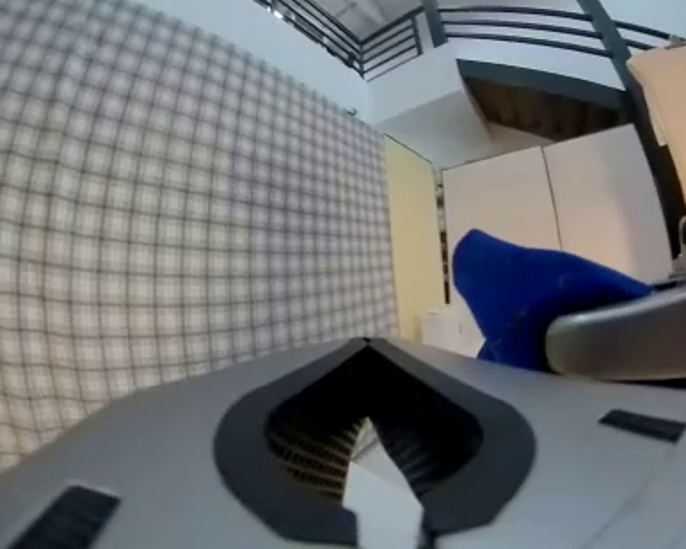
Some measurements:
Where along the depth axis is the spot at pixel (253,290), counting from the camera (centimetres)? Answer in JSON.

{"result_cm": 86.1}

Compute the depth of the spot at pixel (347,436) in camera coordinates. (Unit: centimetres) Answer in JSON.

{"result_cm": 10.1}

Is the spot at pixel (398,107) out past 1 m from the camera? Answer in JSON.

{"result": true}

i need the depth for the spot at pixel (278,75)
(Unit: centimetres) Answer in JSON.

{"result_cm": 86.9}

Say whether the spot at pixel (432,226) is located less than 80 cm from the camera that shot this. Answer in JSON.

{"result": false}

